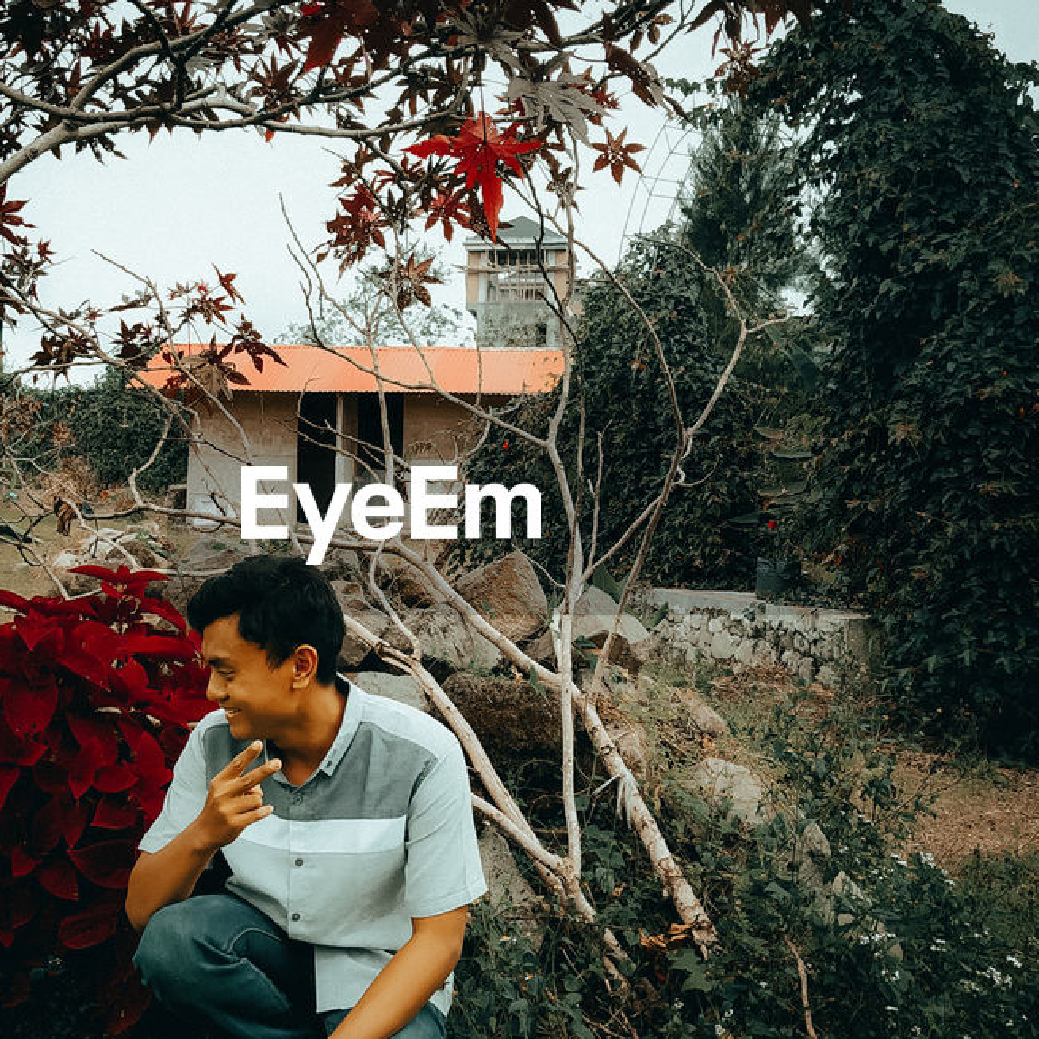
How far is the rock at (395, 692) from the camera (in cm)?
353.3
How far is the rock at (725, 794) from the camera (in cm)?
342.8
